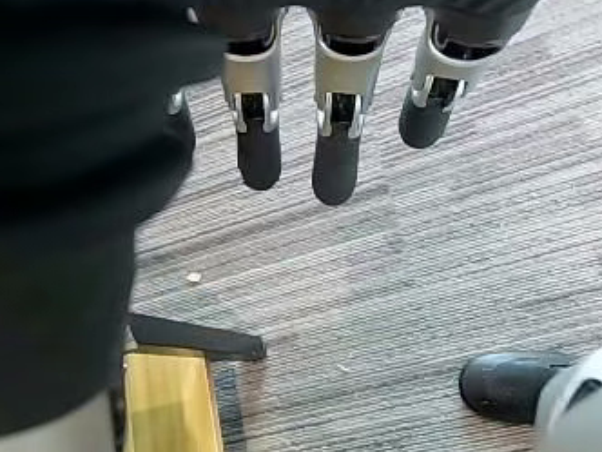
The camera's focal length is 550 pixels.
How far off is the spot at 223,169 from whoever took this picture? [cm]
69.1 cm
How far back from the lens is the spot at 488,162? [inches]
23.4 in
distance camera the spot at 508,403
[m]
0.519 m
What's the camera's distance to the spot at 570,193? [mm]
563 mm
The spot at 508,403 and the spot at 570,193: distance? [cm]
21.8 cm
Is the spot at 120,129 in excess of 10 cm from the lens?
no
